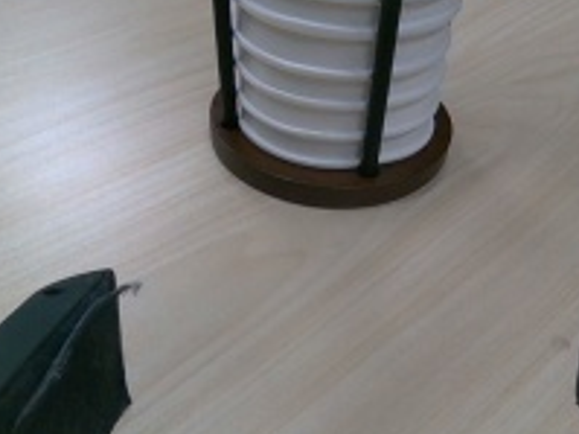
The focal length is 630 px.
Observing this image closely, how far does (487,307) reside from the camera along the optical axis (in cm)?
21.6

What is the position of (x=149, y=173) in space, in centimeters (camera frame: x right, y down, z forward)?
(-5.8, -1.8, 26.4)

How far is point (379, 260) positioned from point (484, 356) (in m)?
0.05

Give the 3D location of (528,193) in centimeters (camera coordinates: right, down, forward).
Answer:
(10.0, -0.9, 26.6)

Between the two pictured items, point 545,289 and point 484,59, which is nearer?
point 545,289

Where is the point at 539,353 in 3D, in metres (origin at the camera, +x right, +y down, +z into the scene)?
(0.082, 0.045, 0.202)

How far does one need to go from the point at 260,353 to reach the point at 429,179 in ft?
0.36

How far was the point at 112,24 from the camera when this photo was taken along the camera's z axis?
1.198ft

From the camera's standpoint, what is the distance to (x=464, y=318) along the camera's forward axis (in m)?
0.21

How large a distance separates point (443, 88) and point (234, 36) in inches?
5.16

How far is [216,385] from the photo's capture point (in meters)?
0.19

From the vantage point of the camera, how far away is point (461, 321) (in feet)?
0.69

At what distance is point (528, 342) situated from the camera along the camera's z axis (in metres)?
0.21

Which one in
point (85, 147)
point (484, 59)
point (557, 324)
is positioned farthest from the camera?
point (484, 59)

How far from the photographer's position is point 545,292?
0.731 ft

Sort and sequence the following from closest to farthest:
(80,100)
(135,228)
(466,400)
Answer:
(466,400) < (135,228) < (80,100)

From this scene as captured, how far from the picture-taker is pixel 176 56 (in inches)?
13.44

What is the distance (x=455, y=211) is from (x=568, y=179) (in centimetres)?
6.0

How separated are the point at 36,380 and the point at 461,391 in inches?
5.87

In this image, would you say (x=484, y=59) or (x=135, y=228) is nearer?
(x=135, y=228)

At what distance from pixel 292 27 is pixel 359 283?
9.0cm

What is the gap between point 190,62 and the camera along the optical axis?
33.7 cm

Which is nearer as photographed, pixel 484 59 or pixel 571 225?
pixel 571 225
